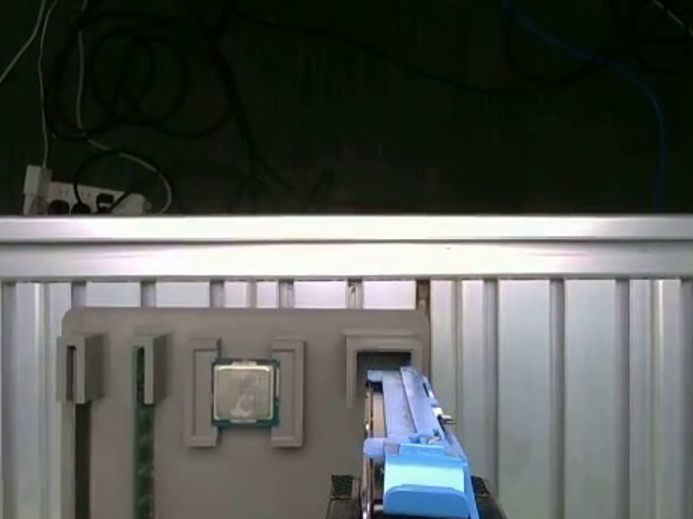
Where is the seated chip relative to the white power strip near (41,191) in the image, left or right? right
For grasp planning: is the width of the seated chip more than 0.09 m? No.
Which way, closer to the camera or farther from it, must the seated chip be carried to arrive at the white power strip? farther
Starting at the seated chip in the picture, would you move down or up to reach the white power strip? up
